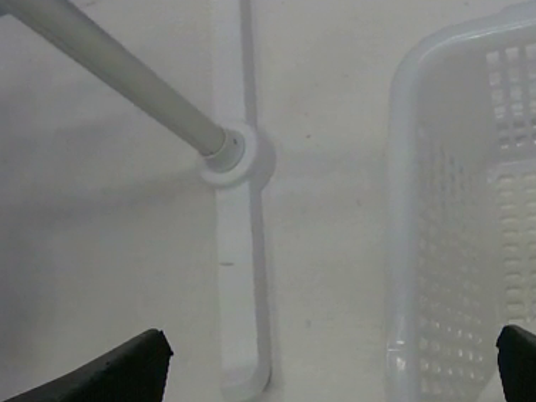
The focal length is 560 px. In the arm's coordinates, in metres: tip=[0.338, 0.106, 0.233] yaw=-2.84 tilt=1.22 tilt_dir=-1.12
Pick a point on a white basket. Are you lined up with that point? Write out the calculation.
White basket: at (418, 337)
Where the gripper would land, going straight down: (438, 379)
Gap right in the image ≈ -0.006 m
Gap up in the image ≈ 0.019 m
Image right, in the arm's axes = (cos(yaw), sin(yaw)) = (cos(-2.84), sin(-2.84)) = (-0.955, -0.297)
Image up, in the arm's axes = (-sin(yaw), cos(yaw)) = (0.297, -0.955)
Move = gap right · image right + gap up · image up = -0.006 · (-0.955, -0.297) + 0.019 · (0.297, -0.955) = (0.011, -0.016) m
Goal = tip + move = (0.338, 0.106) + (0.011, -0.016) = (0.349, 0.090) m
Distance to move = √(0.011² + (-0.016)²) = 0.019 m
Lined up (within 0.02 m)? 0.019 < 0.02, so yes
